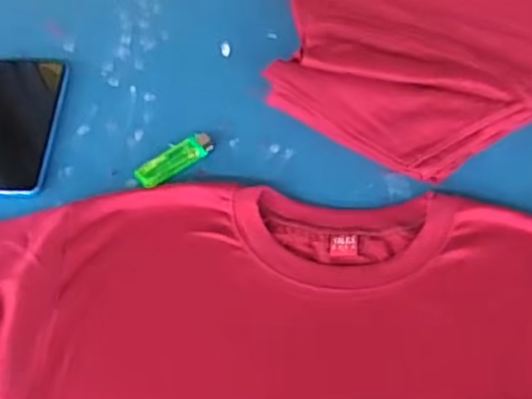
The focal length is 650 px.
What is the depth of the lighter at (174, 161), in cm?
61.7
